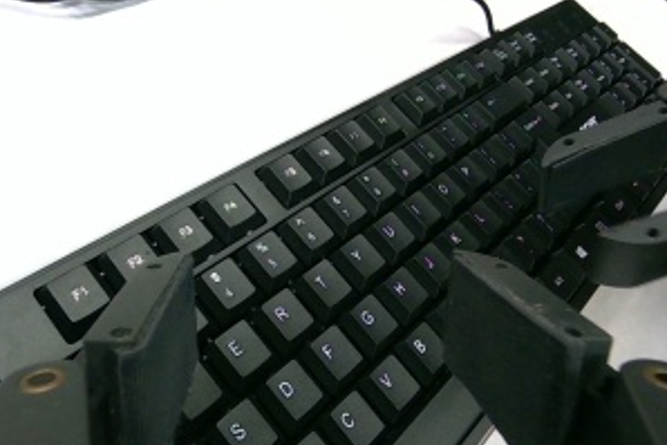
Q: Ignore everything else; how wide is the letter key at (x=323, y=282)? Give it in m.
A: About 0.015 m.
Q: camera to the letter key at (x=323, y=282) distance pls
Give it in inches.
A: About 6.4 in.
